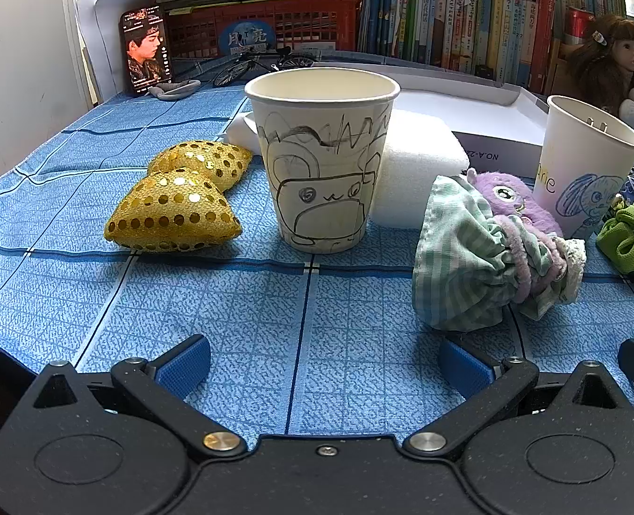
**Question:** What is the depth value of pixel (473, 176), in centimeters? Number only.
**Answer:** 19.5

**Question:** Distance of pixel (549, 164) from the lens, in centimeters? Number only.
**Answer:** 19.0

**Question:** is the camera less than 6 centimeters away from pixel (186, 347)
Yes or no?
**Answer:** no

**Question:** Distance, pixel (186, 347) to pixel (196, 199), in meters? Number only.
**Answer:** 0.095

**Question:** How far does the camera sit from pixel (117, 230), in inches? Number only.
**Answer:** 7.1

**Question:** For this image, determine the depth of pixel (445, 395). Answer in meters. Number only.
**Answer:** 0.136

